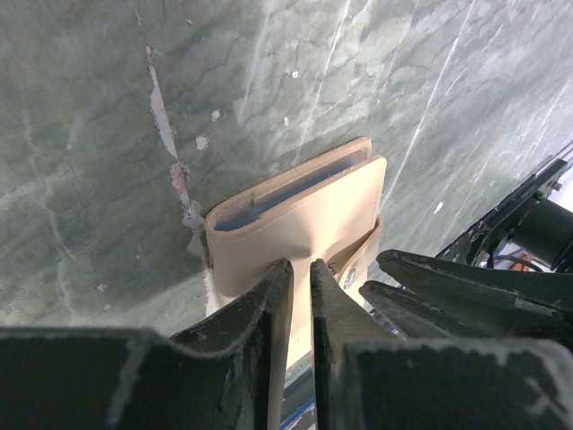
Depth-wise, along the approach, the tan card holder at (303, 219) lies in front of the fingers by 0.3 inches.
